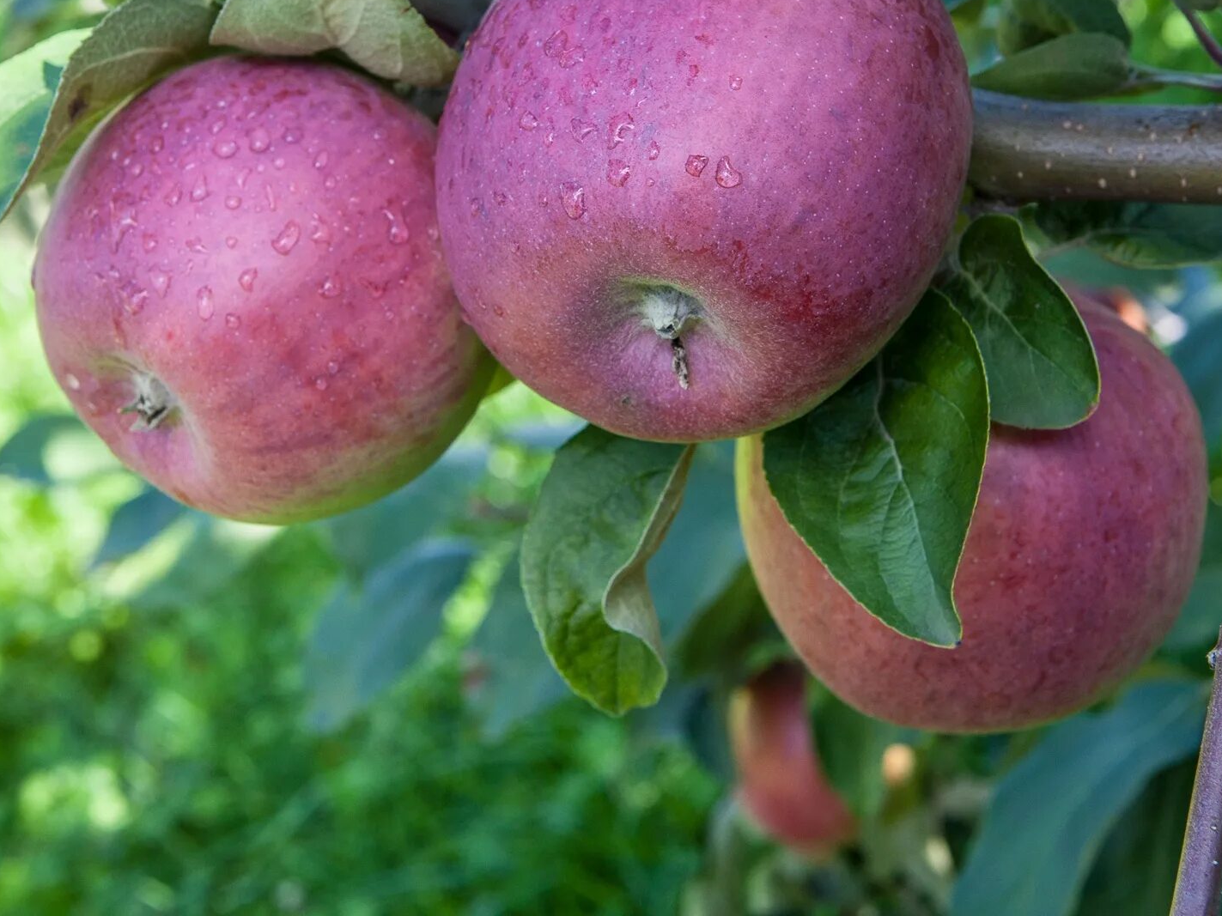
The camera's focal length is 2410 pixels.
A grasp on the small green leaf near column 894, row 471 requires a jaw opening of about 3.2 centimeters.
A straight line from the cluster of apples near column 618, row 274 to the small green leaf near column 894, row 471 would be 5.5 centimeters long.
